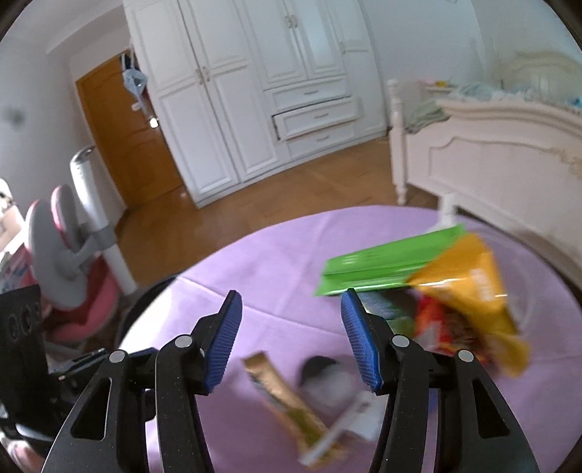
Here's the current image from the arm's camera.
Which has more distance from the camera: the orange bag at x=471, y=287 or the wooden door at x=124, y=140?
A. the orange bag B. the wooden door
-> B
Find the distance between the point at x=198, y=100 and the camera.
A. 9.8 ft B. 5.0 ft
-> B
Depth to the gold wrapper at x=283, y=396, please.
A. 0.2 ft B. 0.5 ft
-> B
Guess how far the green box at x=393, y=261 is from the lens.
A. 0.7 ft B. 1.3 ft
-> A
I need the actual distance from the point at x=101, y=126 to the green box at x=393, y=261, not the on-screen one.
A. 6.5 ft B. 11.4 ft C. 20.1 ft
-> B
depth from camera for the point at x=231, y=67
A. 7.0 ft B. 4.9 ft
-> B
